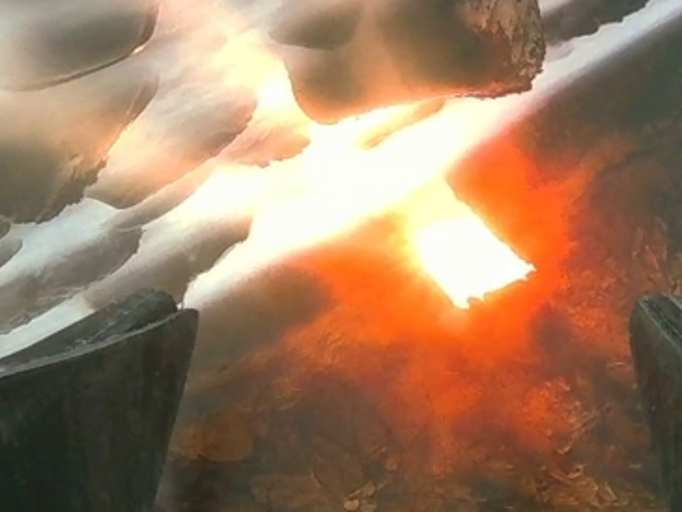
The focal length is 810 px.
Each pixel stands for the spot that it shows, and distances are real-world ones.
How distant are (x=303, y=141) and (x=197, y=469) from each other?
83 millimetres

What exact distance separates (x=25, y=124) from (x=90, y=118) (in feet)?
0.051

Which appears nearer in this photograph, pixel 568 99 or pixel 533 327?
pixel 533 327

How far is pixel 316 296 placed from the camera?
0.628 feet

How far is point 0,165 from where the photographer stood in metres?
0.204

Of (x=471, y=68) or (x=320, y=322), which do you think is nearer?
(x=320, y=322)

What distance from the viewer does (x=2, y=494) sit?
0.089 meters

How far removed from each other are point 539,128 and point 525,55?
0.078ft

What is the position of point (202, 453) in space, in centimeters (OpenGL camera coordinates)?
(-2.8, -4.1, -17.7)

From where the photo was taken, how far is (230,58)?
21.8 centimetres

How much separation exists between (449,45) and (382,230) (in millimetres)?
60

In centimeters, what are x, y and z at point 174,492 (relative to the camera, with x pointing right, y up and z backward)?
(-3.4, -4.8, -17.4)

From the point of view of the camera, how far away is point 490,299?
0.191 m

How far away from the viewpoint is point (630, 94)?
214 mm

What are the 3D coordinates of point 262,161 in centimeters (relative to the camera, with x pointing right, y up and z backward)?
(-1.9, 2.4, -20.5)

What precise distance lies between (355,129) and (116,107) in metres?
0.061

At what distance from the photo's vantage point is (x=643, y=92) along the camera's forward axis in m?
0.214

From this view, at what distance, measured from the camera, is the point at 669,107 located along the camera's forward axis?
21.2 centimetres

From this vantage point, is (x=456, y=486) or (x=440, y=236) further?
(x=440, y=236)

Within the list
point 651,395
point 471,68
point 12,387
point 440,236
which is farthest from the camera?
point 471,68

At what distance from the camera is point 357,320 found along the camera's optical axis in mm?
189

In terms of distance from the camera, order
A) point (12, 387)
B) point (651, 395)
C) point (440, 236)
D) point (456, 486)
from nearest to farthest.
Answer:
point (12, 387) → point (651, 395) → point (456, 486) → point (440, 236)

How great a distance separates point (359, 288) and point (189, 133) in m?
0.060
